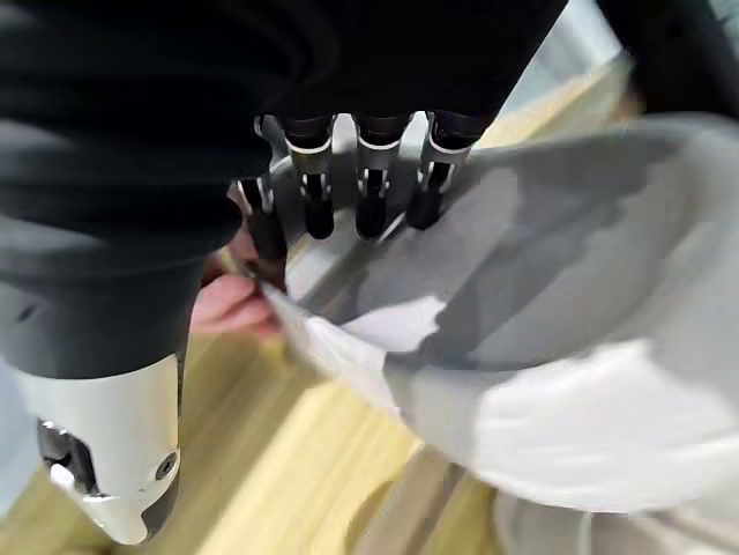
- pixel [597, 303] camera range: 4.5 in
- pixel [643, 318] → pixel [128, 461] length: 4.6 in
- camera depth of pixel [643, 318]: 3.2 in
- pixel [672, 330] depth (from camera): 2.9 in
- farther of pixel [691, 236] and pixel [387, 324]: pixel [387, 324]
